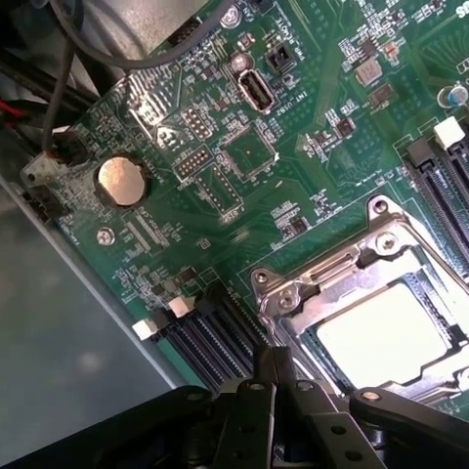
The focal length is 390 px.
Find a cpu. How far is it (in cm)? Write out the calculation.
Pixel: (382, 336)
Edge pixels: (342, 370), (424, 309)
Size in pixels = √((424 - 342)² + (370 - 309)²) = 102 px
True size ≈ 4.2 cm
Depth = focal length × true size / size in pixels = 390 × 4.2 / 102 = 16.1 cm
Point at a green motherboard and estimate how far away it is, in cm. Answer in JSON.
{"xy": [223, 156], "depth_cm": 15.2}
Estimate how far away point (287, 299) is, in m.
0.16
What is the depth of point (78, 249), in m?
0.17
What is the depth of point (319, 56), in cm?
13.6
